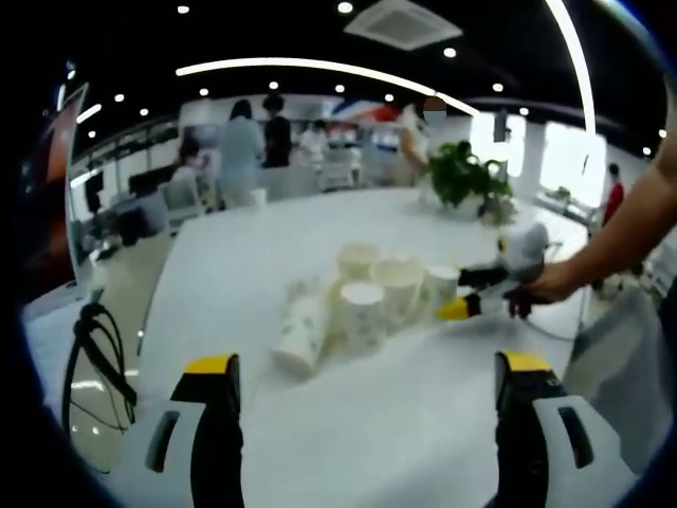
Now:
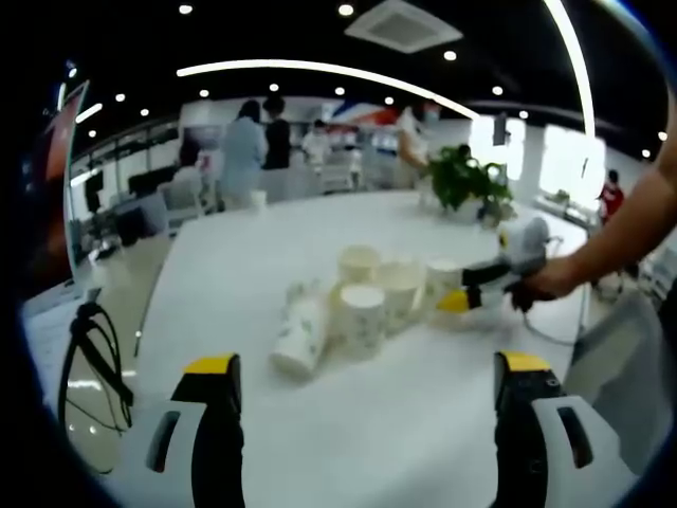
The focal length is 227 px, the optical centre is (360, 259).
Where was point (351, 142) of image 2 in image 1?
[351, 139]
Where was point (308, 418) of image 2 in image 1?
[291, 388]
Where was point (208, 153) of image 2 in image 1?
[209, 152]
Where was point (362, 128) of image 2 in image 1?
[361, 125]
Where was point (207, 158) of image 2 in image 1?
[208, 156]
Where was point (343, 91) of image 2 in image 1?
[343, 89]
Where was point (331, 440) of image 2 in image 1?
[312, 411]
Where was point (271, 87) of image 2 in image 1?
[270, 85]
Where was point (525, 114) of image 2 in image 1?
[525, 111]
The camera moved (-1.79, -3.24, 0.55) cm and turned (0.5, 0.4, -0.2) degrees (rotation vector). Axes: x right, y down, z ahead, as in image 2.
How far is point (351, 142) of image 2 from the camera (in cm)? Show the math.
Same point in image 1: (351, 139)
Lens distortion: too large to triangulate
Estimated depth ≈ 480.8 cm
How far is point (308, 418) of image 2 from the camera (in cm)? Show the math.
Same point in image 1: (291, 388)
Lens distortion: too large to triangulate
Estimated depth ≈ 18.3 cm
